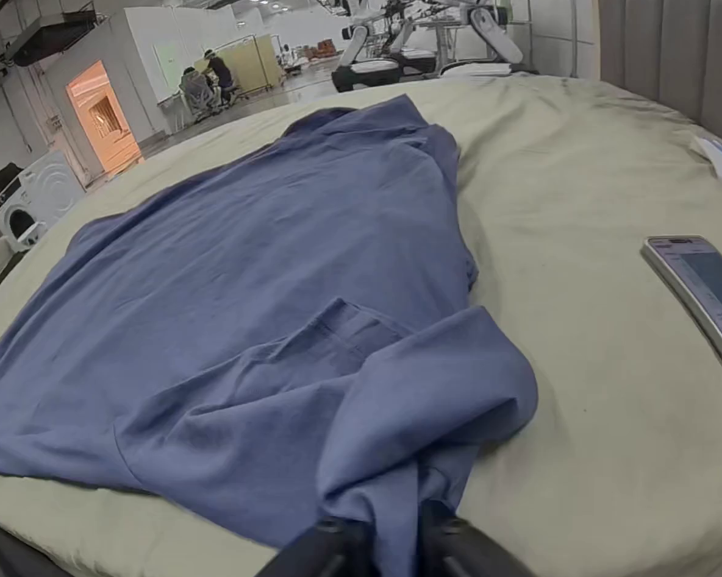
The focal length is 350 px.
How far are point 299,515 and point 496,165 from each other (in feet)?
1.067

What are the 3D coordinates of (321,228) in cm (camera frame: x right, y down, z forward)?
(-3.0, -4.6, 26.2)

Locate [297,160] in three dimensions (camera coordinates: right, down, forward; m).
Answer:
(-0.079, -0.160, 0.414)

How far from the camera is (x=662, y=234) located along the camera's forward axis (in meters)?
0.196

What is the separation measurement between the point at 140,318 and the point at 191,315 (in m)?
0.056

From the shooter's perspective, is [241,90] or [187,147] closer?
[187,147]

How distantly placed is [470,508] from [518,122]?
1.591 ft

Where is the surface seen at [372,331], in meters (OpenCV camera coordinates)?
(0.005, 0.018, 0.145)

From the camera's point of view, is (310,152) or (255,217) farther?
(310,152)

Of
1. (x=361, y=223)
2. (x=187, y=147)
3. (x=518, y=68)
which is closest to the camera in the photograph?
(x=361, y=223)

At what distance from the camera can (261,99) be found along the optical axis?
6.021 m

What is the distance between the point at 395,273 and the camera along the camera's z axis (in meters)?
0.195

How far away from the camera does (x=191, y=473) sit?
10.9 cm

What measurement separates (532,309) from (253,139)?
629mm

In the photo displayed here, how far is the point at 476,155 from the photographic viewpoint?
33.4 centimetres

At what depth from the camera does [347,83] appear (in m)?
3.415

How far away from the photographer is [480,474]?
0.333 ft

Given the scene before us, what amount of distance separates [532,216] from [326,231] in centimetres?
15.0

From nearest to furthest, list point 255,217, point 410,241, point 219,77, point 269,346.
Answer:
point 269,346 → point 410,241 → point 255,217 → point 219,77

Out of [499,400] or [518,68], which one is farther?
[518,68]

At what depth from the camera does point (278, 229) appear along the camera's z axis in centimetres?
28.0

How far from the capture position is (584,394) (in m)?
0.123

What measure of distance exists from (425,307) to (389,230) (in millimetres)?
77
